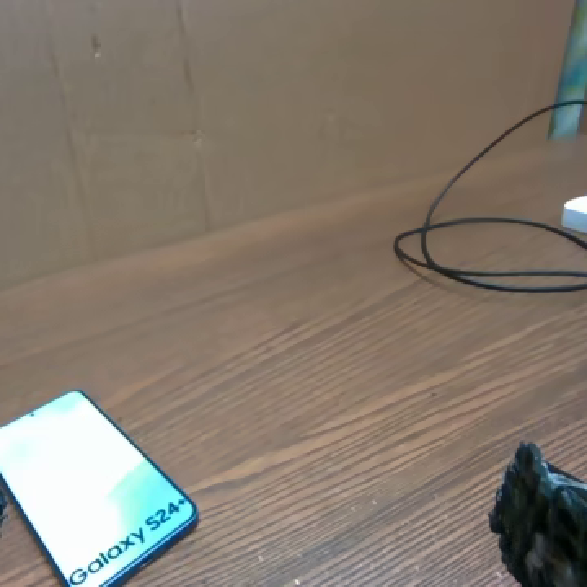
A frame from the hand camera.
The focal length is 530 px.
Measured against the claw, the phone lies left.
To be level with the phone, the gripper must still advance 0.137 meters.
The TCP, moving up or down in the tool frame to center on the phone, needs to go 0.160 meters down.
